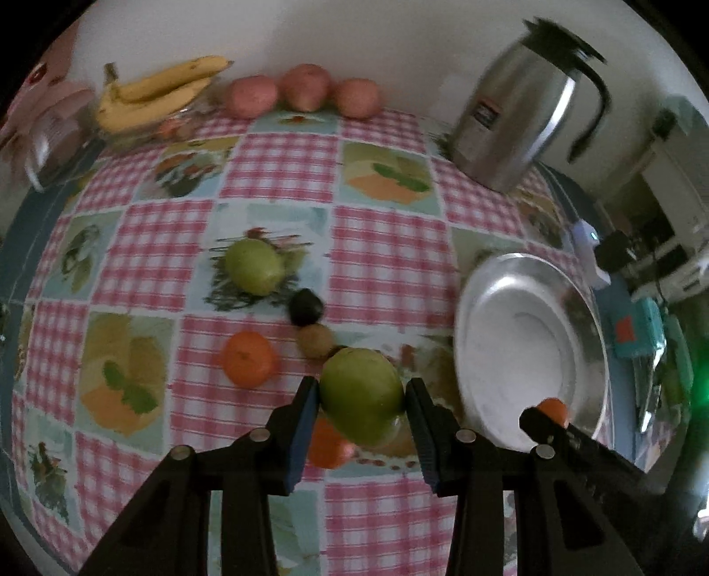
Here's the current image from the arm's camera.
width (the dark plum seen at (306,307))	2.7 cm.
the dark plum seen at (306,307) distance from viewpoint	19.3 cm.
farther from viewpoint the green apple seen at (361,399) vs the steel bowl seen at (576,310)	The steel bowl.
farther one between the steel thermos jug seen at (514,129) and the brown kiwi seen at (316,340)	The steel thermos jug.
